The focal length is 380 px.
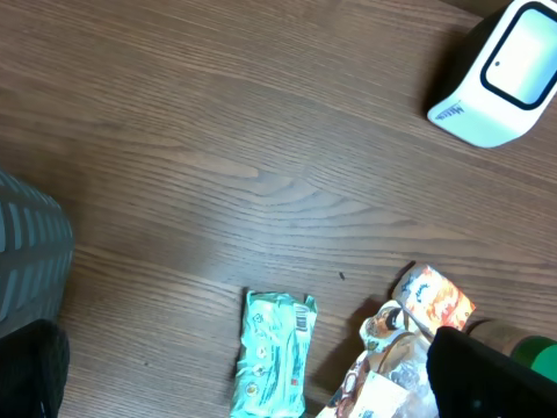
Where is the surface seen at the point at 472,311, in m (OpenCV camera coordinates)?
(0.220, 0.117, 0.449)

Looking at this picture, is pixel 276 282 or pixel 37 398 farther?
pixel 276 282

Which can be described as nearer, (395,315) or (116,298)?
(116,298)

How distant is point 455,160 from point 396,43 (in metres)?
0.150

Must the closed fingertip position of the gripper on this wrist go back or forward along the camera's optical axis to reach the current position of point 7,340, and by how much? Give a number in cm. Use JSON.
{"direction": "back", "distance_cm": 2.1}

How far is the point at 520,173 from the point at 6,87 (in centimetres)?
56.9

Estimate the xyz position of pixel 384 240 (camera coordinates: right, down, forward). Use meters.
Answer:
(0.115, 0.035, 0.427)

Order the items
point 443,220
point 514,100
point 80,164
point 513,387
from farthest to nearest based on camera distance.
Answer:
point 443,220 → point 514,100 → point 80,164 → point 513,387

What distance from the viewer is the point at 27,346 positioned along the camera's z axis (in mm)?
77

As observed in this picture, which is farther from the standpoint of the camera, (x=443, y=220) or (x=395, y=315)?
(x=443, y=220)

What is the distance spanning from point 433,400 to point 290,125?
31.5 centimetres

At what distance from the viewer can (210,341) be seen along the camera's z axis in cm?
37.8

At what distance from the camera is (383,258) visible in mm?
426

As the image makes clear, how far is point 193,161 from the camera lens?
38.1 centimetres

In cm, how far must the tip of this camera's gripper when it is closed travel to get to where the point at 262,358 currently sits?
29.3

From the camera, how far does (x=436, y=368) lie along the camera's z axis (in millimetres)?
96

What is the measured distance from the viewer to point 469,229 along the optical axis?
452mm

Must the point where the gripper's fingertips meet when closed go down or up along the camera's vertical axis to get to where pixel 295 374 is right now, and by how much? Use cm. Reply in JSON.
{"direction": "down", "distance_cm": 12.3}

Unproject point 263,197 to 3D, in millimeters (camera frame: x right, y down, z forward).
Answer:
(-16, -12, 397)

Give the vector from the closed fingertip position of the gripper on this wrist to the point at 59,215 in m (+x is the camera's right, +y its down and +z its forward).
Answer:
(-0.176, -0.029, 0.208)

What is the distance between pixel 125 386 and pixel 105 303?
0.276ft

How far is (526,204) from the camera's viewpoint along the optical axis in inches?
18.53

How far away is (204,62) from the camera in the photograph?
0.388m

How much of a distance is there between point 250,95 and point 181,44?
0.088 meters

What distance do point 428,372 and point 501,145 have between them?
1.456 ft

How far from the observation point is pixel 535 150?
477 millimetres

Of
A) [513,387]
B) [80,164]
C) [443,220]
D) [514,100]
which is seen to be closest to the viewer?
[513,387]
